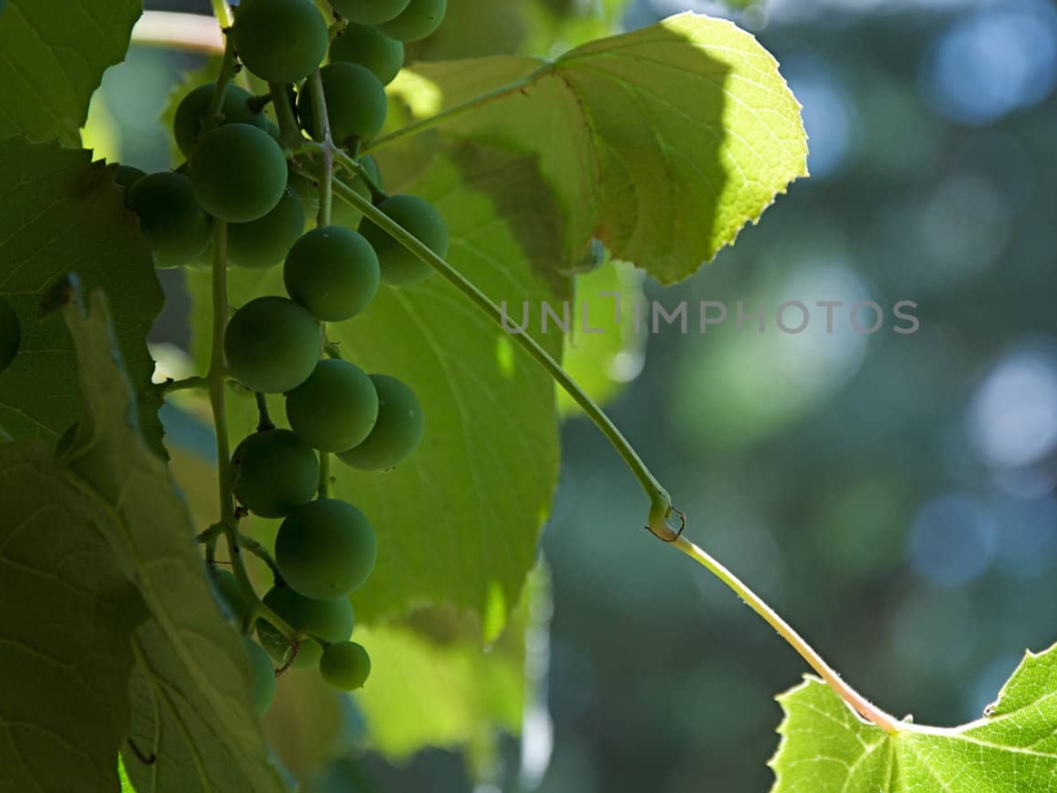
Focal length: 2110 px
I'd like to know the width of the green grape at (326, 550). 0.5 inches, roughly.
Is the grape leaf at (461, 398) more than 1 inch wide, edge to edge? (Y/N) Y
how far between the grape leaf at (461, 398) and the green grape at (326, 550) roughly 3.5 inches
